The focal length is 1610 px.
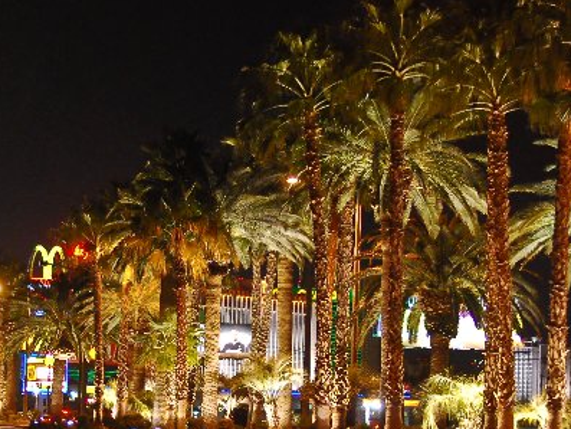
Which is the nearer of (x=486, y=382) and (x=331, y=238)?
(x=486, y=382)

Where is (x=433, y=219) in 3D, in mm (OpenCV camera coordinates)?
(5274, 181, 57499)

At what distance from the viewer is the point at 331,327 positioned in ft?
186

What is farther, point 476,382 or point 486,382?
point 476,382

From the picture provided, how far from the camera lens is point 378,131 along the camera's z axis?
176 ft

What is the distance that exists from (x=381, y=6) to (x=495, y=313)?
31.9ft

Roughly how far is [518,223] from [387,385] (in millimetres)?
11309

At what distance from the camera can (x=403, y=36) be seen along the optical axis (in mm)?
46956

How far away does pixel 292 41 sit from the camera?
177 ft

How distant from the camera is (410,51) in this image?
4682cm

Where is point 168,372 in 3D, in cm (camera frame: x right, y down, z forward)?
(-523, 707, 7213)

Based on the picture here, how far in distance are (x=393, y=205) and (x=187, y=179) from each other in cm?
2006

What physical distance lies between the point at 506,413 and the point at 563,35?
40.9 feet

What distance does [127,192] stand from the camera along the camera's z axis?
230ft

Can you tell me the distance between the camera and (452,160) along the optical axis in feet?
181

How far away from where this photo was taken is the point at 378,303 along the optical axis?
70.5m

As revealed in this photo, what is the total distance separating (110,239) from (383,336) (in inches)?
1065

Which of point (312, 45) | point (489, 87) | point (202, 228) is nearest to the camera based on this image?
point (489, 87)

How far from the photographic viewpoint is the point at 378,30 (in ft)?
154

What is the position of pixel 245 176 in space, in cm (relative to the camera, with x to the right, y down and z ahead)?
(-167, -158, 6682)

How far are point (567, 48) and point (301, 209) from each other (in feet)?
85.3

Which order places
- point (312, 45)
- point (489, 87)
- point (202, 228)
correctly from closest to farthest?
point (489, 87), point (312, 45), point (202, 228)
